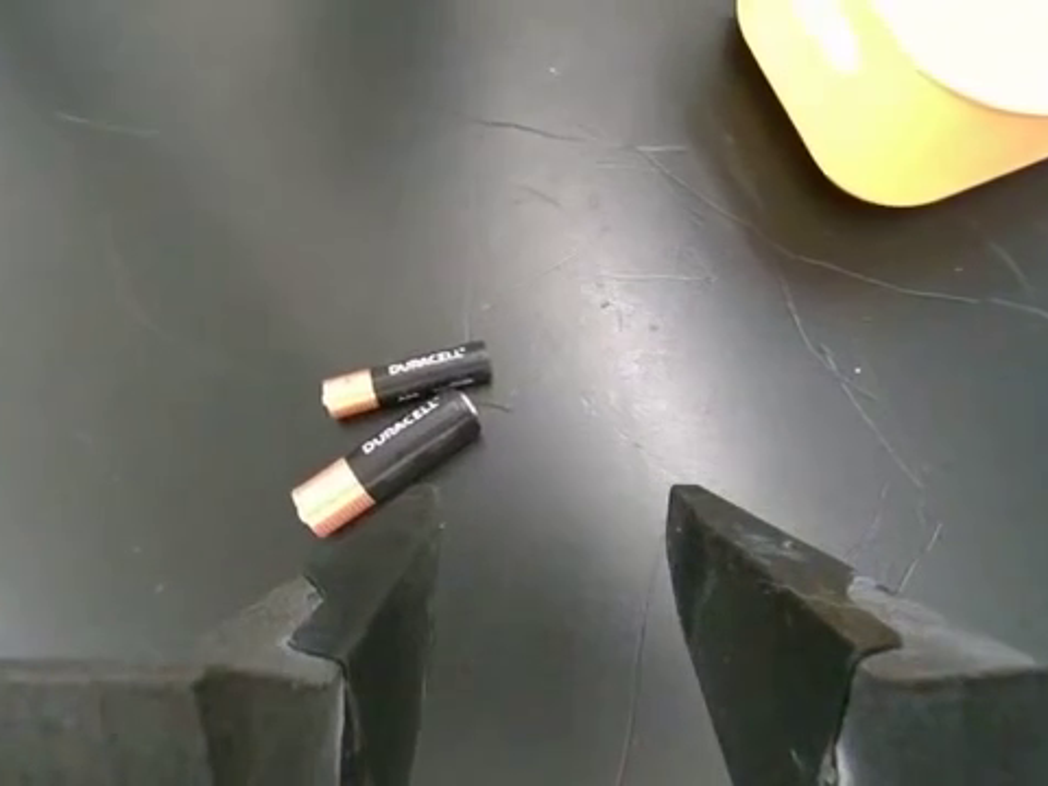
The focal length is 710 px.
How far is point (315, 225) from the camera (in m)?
0.19
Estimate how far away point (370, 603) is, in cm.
6.9
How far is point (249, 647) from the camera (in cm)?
6.0
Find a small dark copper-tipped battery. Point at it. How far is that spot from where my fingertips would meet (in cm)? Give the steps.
Where the fingertips would meet: pixel (546, 516), depth ≈ 10.9 cm
Small dark copper-tipped battery: pixel (370, 477), depth ≈ 17.2 cm
Ahead = object depth - fingertip depth = 17.2 - 10.9 = 6.3 cm
Right of the fingertips ≈ -3.7 cm
Down from the fingertips ≈ 0.1 cm
Total distance = √(ahead² + right² + down²) = √(6.3² + (-3.7)² + 0.1²) = 7.3 cm
